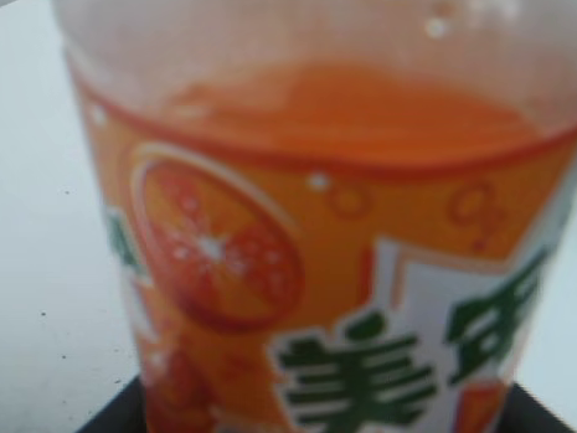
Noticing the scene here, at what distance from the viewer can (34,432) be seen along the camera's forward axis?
206 mm

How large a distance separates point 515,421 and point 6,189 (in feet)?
0.923

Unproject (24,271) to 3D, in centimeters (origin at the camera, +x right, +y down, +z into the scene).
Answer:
(-11.2, 2.3, 26.4)

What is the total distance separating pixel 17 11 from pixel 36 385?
0.358 m

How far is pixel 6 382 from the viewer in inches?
8.71

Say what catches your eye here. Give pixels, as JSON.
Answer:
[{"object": "orange label", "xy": [336, 283]}]

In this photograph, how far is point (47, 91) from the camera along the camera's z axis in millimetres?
386

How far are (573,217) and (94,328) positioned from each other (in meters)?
0.230

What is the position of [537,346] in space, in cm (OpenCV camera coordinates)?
(9.8, 5.1, 23.8)

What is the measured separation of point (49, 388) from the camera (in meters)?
0.219

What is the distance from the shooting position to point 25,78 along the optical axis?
0.397 metres

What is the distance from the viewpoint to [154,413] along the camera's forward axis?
0.099 m

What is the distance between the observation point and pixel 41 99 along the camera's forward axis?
1.241 ft

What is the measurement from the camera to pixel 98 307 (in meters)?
0.250

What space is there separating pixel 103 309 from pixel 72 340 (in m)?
0.018
